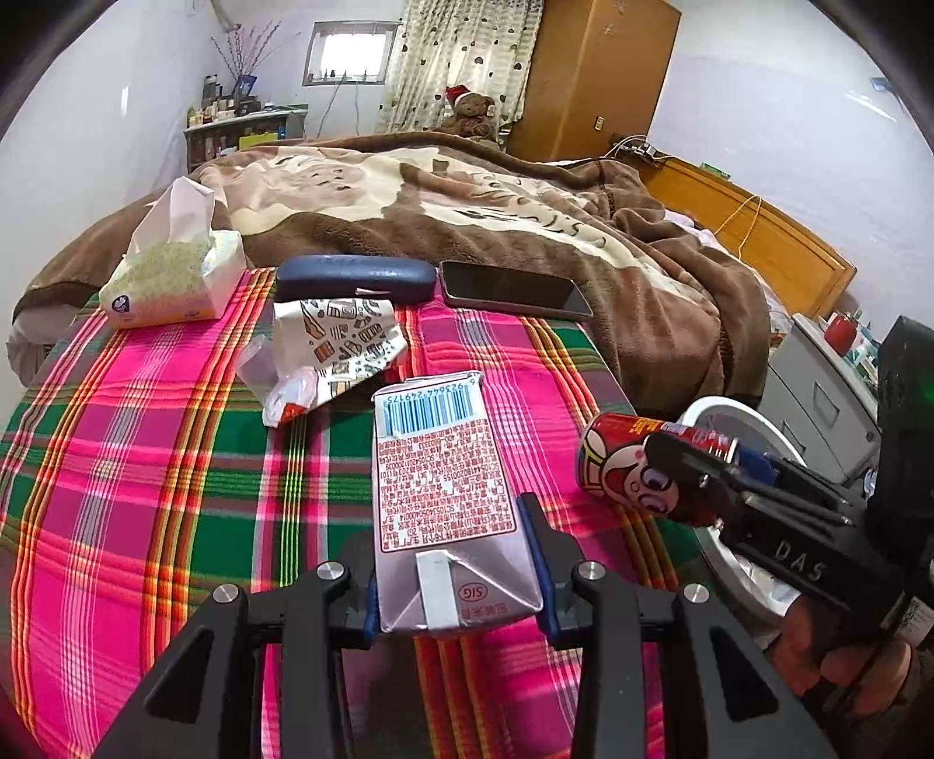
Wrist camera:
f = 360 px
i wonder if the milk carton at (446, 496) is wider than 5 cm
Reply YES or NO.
NO

